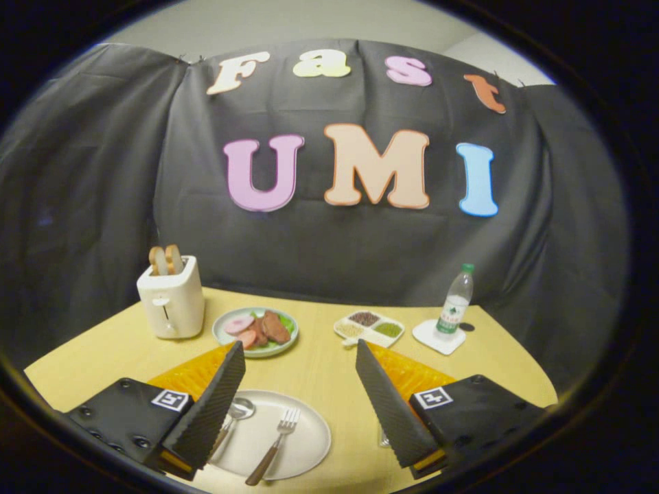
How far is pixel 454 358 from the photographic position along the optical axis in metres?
0.391

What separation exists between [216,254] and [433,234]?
2.545 feet

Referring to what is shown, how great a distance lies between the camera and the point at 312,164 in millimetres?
673

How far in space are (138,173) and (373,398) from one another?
40.86 inches

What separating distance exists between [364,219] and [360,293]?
0.289m

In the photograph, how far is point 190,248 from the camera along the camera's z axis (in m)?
0.775

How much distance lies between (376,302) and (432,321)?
246 millimetres

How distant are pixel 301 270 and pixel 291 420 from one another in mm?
563

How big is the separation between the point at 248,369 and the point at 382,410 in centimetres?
38.6

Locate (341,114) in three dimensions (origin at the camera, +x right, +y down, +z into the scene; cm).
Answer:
(5.3, -50.2, 62.5)

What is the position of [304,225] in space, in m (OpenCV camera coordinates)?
(-0.080, -0.081, 0.721)

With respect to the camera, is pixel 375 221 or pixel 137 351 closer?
pixel 137 351

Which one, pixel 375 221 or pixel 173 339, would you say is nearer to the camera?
pixel 173 339

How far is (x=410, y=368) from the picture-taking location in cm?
9.8

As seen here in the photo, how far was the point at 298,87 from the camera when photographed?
1.980ft

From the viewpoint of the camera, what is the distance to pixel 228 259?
0.773 metres

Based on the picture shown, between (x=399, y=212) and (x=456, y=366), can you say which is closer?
(x=456, y=366)

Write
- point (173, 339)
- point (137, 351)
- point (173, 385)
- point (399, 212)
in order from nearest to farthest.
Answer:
point (173, 385), point (137, 351), point (173, 339), point (399, 212)

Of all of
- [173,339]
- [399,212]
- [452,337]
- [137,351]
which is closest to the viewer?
[137,351]

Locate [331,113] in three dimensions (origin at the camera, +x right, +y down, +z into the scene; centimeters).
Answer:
(2.2, -50.9, 62.6)

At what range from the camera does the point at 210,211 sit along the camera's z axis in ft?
2.403

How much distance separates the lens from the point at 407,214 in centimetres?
68.5

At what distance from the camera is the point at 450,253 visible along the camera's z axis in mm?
693
